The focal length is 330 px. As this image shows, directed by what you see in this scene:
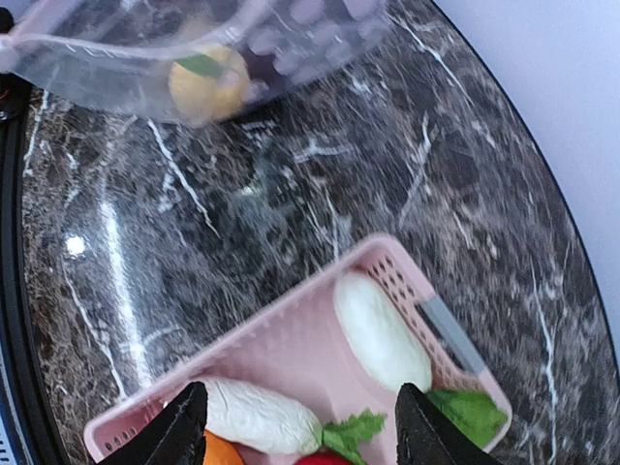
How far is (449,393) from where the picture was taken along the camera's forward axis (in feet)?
0.832

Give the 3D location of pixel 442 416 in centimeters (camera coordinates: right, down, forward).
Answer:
(3.6, 4.7, 7.1)

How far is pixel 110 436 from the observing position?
0.203m

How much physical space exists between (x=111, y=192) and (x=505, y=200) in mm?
474

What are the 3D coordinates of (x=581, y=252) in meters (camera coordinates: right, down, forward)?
(0.405, 0.028, 0.359)

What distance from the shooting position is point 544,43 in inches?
13.39

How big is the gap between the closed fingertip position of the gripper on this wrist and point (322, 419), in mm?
223

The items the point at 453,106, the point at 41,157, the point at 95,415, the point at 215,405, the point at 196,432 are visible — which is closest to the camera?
the point at 196,432

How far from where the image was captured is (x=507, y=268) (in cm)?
34.1

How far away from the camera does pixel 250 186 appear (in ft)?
1.128

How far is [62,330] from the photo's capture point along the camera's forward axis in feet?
0.916

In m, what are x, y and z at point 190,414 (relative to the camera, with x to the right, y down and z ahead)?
(-0.030, 0.049, 0.077)

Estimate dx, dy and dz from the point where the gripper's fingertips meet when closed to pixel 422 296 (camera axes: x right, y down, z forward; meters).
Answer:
(0.093, -0.003, 0.147)

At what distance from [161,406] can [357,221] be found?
27.2 centimetres

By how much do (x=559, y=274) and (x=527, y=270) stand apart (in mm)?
63

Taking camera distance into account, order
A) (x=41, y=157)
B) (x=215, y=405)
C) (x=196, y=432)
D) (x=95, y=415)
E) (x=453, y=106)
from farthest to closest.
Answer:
(x=453, y=106)
(x=41, y=157)
(x=95, y=415)
(x=215, y=405)
(x=196, y=432)

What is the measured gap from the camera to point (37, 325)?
27.6 cm

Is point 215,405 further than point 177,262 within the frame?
No

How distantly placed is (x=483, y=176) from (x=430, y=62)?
195mm

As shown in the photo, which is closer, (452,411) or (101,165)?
(452,411)

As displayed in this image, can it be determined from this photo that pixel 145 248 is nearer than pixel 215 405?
No

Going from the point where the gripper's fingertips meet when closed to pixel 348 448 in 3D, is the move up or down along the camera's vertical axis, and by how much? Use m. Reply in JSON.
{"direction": "down", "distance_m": 0.136}

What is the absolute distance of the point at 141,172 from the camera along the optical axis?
13.32 inches

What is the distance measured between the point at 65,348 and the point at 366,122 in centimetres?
42.8

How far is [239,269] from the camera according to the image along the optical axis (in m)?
0.317

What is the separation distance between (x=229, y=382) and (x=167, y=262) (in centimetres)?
13.4

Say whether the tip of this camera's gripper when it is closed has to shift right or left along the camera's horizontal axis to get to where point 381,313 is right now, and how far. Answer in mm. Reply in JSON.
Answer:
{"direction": "right", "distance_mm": 66}
